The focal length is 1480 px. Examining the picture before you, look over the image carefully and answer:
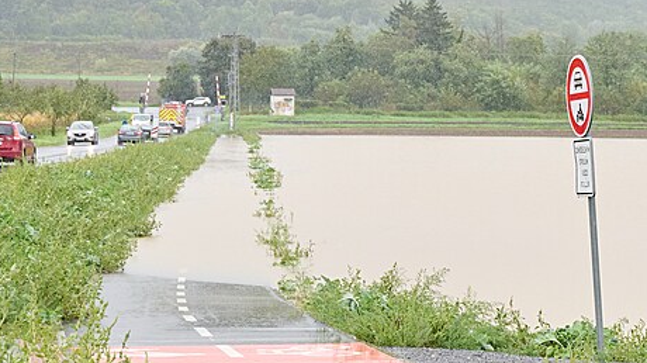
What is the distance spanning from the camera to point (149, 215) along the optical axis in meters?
31.9

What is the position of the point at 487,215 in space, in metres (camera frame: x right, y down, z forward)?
(4.64, 0.98, 41.86)

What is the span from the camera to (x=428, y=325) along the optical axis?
1515 centimetres

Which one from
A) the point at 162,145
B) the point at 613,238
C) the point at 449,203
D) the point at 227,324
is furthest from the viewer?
the point at 162,145

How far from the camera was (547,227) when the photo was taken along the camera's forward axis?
126 feet

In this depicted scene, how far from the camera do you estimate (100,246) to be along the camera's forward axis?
21.3m

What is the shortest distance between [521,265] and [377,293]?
38.5 feet

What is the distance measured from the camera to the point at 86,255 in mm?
19919

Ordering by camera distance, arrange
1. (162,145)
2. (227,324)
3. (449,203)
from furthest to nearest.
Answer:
(162,145)
(449,203)
(227,324)

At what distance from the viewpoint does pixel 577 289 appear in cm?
2524

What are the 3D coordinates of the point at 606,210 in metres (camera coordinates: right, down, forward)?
(8.79, 0.89, 45.82)

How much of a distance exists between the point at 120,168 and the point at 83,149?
29.6 meters

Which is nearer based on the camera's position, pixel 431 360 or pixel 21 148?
pixel 431 360

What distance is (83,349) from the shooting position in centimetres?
832

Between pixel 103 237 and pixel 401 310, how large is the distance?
8.43 m

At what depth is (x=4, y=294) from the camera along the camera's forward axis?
43.0ft

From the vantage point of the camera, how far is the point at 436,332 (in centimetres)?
1529

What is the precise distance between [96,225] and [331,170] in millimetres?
43211

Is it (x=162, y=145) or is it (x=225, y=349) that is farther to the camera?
(x=162, y=145)

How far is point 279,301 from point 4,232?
3534 mm

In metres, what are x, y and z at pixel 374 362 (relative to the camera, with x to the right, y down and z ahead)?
(0.46, 1.64, 13.36)

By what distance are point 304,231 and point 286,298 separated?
15696mm
